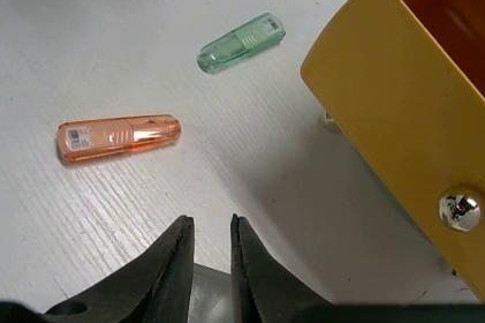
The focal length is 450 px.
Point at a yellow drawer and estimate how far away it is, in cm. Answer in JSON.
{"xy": [423, 127], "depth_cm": 21.8}
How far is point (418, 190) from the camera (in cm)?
23.9
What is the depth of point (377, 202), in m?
0.37
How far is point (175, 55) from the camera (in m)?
0.36
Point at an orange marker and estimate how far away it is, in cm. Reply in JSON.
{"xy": [83, 141], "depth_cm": 29.8}
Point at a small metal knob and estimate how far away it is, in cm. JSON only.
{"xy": [459, 208], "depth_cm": 21.3}
